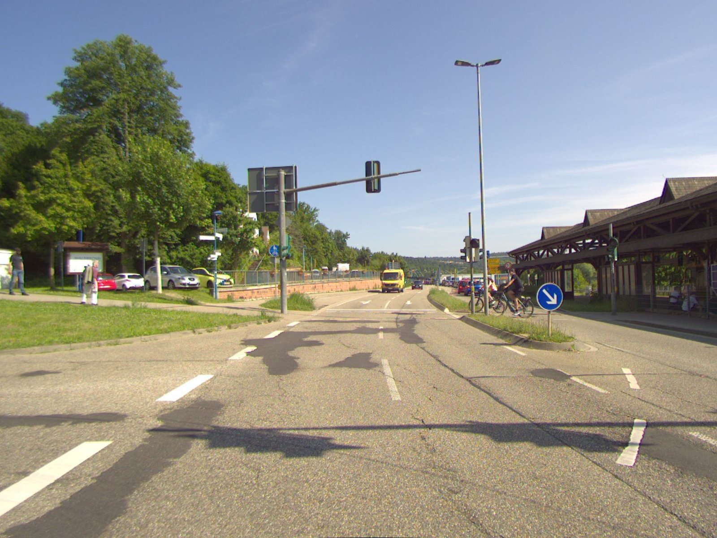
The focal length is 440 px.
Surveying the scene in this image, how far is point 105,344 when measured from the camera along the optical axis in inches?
407

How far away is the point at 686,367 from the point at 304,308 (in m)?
16.5

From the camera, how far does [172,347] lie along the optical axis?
32.0 feet

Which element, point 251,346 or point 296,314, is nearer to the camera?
point 251,346

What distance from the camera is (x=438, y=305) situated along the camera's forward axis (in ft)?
75.2

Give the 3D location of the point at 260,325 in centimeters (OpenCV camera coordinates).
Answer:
(-309, 171, 1400)

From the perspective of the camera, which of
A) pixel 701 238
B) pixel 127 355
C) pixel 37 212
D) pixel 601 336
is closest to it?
pixel 127 355

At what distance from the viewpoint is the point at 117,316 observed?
13.4 metres

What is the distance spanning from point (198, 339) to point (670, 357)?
34.1 ft

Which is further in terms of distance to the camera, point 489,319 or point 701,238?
point 701,238

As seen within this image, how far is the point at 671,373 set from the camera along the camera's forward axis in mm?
6846

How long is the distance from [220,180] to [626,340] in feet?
146

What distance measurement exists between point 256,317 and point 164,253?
3409 centimetres

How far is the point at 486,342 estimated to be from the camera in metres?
10.2

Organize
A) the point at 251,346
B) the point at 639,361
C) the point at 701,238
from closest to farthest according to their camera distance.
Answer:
the point at 639,361 < the point at 251,346 < the point at 701,238

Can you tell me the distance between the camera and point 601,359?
7.87m

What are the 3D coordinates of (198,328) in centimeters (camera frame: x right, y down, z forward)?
(-454, 163, 1274)

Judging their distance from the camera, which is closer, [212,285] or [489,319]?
[489,319]

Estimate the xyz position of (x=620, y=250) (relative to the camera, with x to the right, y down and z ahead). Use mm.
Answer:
(14145, -973, 23239)

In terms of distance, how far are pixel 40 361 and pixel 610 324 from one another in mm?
15002

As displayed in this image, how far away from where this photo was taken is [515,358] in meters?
8.14

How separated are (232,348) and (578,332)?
360 inches

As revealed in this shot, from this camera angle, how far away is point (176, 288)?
87.3 ft
